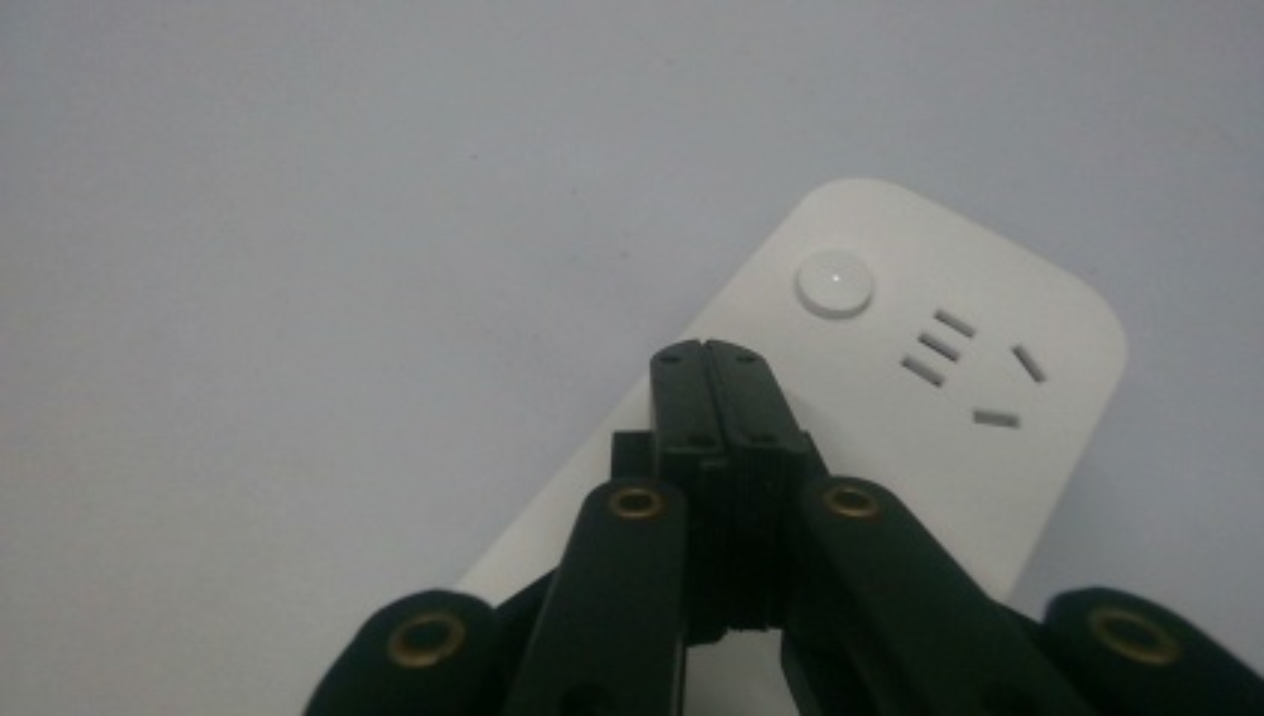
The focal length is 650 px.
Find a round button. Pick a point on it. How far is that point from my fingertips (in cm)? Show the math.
Where the fingertips would meet: pixel (681, 407), depth ≈ 11.2 cm
Round button: pixel (836, 278), depth ≈ 12.1 cm
Forward = object depth - fingertip depth = 12.1 - 11.2 = 0.9 cm
Right of the fingertips ≈ 3.0 cm
Down from the fingertips ≈ -2.3 cm
Total distance = √(forward² + right² + down²) = √(0.9² + 3.0² + (-2.3)²) = 3.9 cm
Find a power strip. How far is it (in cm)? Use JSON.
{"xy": [940, 347], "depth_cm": 11.5}
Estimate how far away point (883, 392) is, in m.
0.111
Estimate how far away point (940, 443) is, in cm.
10.6
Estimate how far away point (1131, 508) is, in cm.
13.3
